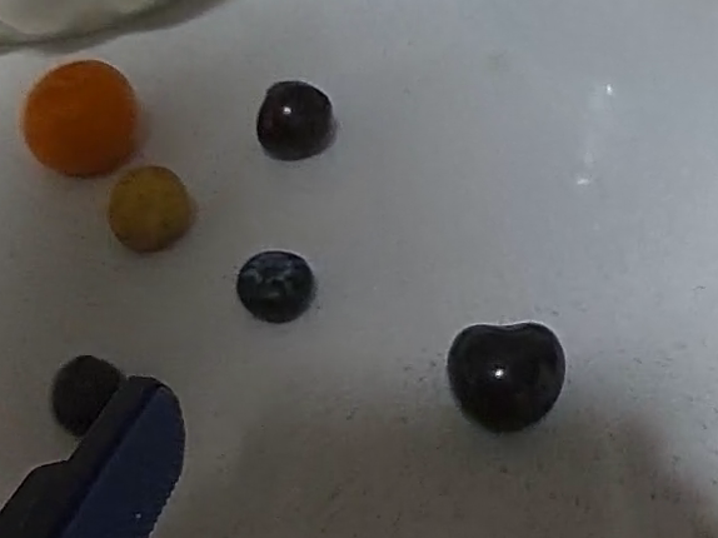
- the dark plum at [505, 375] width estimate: 2.9 cm.
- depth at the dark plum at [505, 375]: 18.0 cm.
